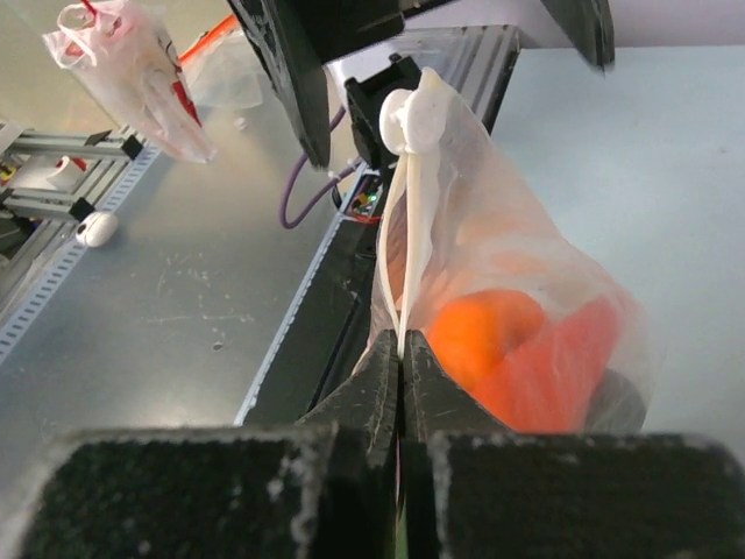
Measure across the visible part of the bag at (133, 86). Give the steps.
Actual span ~ 11.6 cm
Edges: (109, 112), (173, 46)
Span in the image = sqrt((173 - 109)**2 + (112 - 46)**2) = 92 px
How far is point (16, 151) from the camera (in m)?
0.807
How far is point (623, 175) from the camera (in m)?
0.505
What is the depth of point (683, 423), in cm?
36.7
